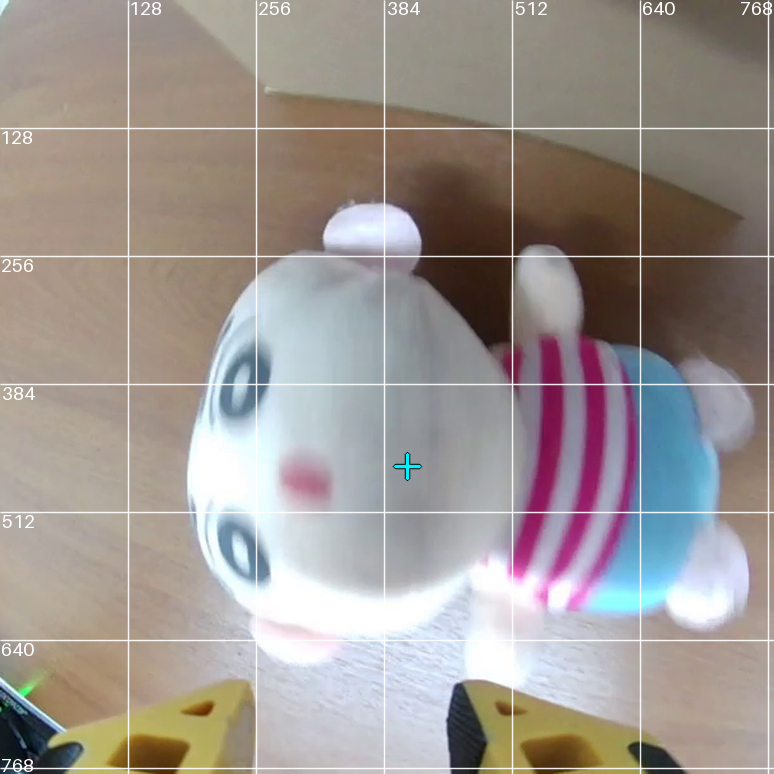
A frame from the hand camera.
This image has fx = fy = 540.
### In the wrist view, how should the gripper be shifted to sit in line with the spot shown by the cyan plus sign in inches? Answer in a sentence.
Depth aside, aligning with the spot shown by the cyan plus sign needs a move of 0.3 inches right and 1.1 inches up.

